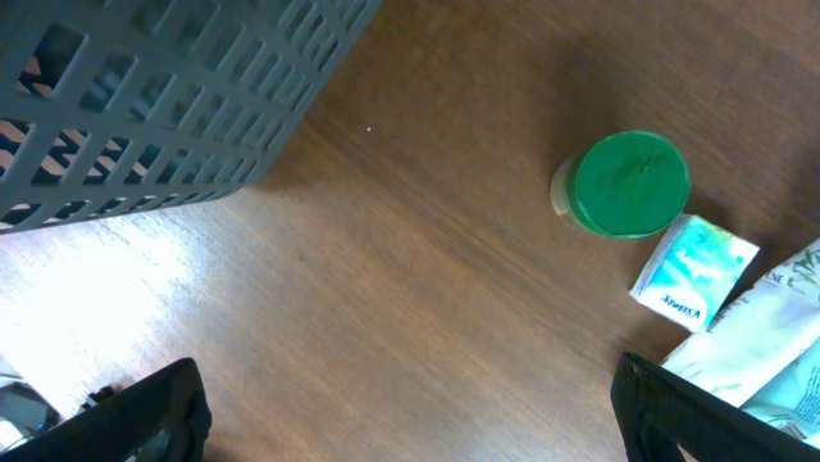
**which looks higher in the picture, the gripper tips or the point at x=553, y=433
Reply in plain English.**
In the picture, the gripper tips appear higher than the point at x=553, y=433.

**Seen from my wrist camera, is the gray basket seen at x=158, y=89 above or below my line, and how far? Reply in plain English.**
Looks like 4.8 cm up.

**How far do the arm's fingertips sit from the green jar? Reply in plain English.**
21.0 cm in a straight line.

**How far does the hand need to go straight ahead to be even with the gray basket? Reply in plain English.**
About 12.3 cm, forward only.

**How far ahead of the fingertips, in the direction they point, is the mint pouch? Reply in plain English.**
Approximately 18.7 cm.

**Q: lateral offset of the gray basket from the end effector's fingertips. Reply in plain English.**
Close to 11.4 cm left.

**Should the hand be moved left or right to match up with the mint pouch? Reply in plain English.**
Confirmed: right.

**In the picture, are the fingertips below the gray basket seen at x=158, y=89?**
Yes.

